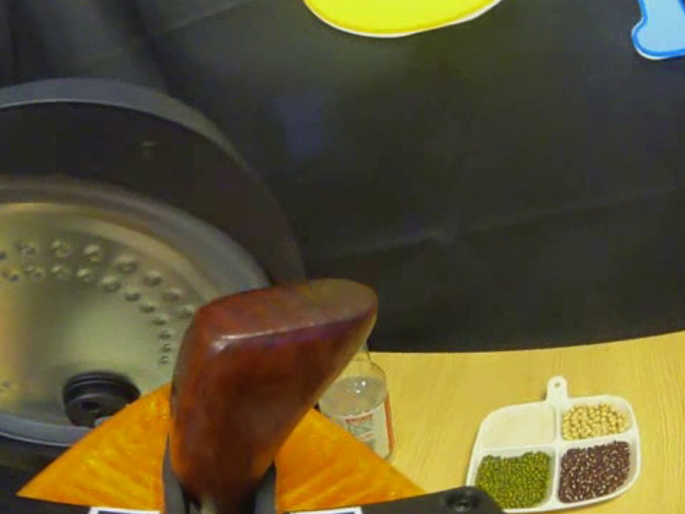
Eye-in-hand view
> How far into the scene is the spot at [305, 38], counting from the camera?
0.467 meters or so.
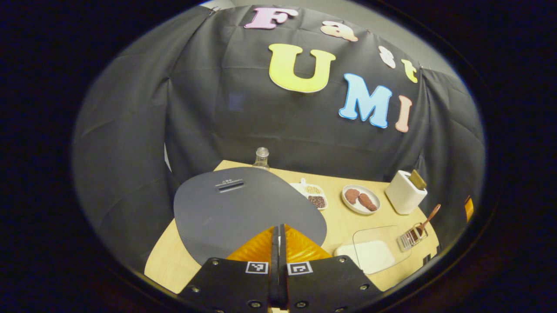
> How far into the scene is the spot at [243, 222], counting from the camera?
0.169 meters or so.
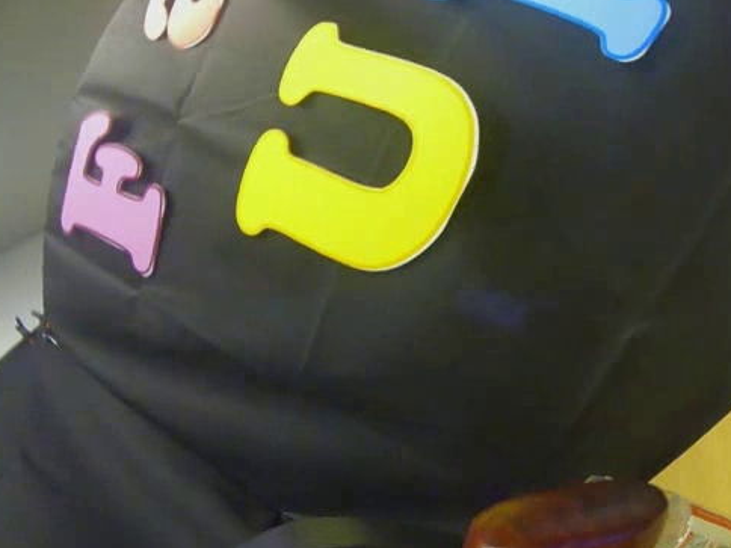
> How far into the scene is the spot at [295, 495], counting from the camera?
0.704 meters or so.
